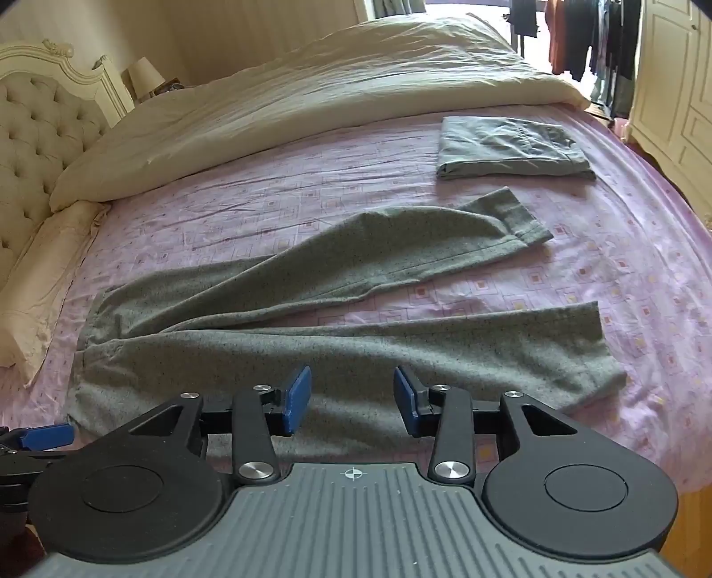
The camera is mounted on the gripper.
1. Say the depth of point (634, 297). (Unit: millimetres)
About 340 millimetres.
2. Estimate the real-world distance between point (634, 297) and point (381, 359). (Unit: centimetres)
About 36.6 centimetres.
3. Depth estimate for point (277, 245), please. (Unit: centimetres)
About 52.4 centimetres.
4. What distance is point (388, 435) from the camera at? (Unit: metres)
About 0.314 metres.
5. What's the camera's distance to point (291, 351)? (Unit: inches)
About 15.0 inches.
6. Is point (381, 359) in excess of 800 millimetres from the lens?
No.
